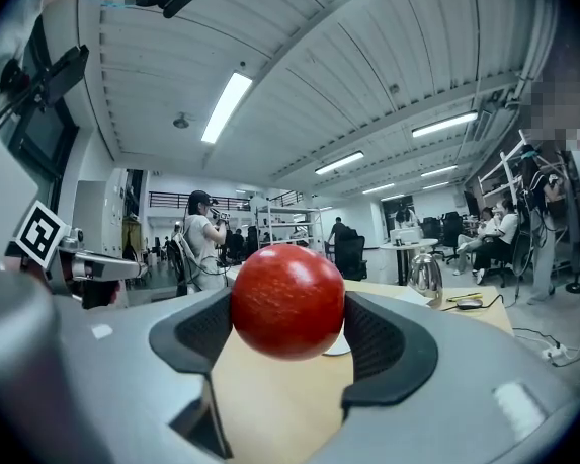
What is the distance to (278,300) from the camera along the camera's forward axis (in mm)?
76

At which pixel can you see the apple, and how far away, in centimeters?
[286,300], 7.5 centimeters

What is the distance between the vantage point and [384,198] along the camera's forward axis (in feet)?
16.608

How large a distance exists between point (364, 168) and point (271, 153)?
9.157ft

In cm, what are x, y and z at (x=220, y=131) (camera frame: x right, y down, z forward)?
(-90.1, -127.7, 160.9)

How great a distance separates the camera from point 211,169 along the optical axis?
3.163 meters

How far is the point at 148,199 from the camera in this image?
5.722 metres

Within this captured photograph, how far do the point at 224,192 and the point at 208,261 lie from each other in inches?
246.55

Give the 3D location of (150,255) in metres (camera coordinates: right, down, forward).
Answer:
(-5.784, 1.120, 5.044)

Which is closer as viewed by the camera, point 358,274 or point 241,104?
point 241,104

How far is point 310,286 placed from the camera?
0.251 ft

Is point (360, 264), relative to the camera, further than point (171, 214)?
No

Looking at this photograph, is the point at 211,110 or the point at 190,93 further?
the point at 211,110

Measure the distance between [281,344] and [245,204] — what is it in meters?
7.456

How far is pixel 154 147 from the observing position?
79.24 inches

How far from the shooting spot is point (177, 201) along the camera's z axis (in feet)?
20.957

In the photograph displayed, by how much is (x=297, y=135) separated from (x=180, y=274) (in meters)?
2.701

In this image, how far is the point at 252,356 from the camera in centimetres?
40.7
